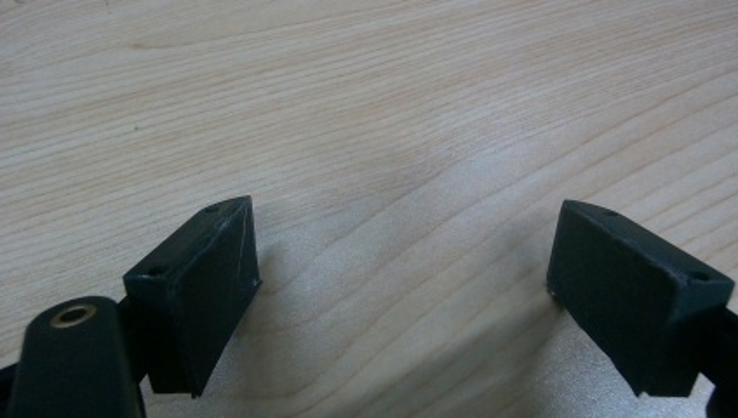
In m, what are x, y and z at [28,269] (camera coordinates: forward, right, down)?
(0.103, -0.093, 0.016)

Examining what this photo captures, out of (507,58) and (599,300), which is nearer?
(599,300)

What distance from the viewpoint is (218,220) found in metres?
0.077

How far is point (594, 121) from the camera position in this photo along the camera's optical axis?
124mm

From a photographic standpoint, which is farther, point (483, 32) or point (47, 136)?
point (483, 32)

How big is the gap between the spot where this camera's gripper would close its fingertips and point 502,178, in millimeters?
35

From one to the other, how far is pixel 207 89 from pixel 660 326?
14.0 cm

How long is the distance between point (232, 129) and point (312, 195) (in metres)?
0.037

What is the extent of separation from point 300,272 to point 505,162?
0.230 feet

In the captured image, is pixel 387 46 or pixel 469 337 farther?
pixel 387 46

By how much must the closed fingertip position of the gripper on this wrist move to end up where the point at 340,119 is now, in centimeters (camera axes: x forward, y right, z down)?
(1.2, -1.9, -3.7)

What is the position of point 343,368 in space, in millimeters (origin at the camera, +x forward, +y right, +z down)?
(91, -6, 38)

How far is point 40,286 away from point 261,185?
0.064m

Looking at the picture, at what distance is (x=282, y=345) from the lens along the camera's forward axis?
9.3 cm

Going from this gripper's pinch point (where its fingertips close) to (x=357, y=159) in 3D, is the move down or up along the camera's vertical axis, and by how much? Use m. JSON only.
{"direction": "up", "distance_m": 0.023}

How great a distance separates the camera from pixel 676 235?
0.347ft

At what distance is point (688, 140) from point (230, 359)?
0.152 m

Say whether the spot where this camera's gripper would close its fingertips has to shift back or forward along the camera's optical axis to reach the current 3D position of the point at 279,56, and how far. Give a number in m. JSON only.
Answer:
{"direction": "forward", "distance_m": 0.025}

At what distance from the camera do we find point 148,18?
0.149 metres

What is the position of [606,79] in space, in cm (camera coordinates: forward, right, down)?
(13.3, 8.4, -4.6)

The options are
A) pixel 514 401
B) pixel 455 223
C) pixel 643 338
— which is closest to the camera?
pixel 643 338

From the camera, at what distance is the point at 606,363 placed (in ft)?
0.299

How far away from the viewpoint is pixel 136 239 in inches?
4.20

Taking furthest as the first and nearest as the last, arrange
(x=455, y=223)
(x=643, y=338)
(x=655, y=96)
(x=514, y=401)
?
(x=655, y=96) > (x=455, y=223) > (x=514, y=401) > (x=643, y=338)

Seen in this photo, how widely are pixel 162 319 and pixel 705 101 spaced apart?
0.562 feet

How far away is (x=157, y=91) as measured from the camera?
131mm

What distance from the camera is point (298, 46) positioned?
14.1cm
